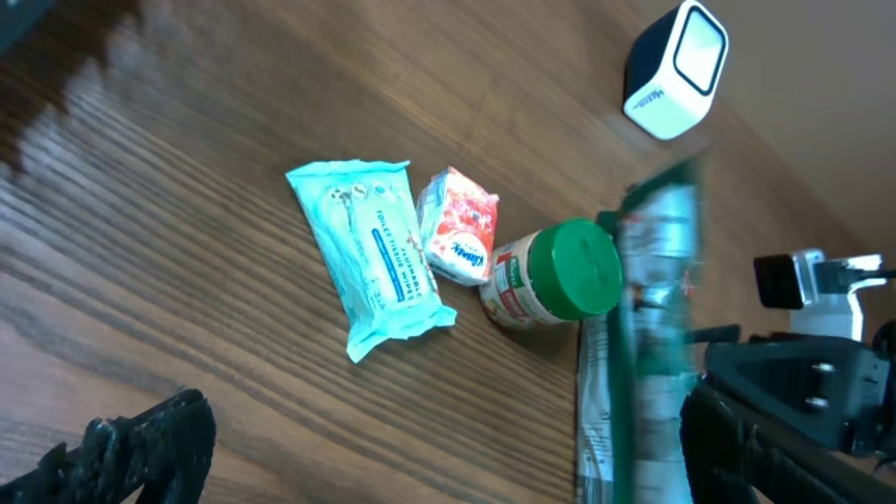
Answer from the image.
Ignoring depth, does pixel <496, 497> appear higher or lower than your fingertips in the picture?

In the picture, pixel <496, 497> appears lower than the fingertips.

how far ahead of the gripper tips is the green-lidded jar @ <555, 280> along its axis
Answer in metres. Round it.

I'd say 0.18 metres.

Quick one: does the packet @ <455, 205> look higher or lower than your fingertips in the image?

The packet @ <455, 205> is higher in the image.

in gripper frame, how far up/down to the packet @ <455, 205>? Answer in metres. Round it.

The up/down move of the end effector in its own frame that lines it up with the packet @ <455, 205> is 0.04 metres down.

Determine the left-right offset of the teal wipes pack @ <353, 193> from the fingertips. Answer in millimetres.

59 millimetres to the left.

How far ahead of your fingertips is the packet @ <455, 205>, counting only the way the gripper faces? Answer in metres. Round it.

About 0.23 metres along the axis.

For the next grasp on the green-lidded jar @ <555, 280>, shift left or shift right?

Hmm, right.

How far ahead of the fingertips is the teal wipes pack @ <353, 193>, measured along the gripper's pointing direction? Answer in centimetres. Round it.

Looks like 20 centimetres.

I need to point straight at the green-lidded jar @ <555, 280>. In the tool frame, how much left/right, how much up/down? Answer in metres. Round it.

The gripper should go 0.07 metres to the right and 0.07 metres down.

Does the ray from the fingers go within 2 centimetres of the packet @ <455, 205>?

no

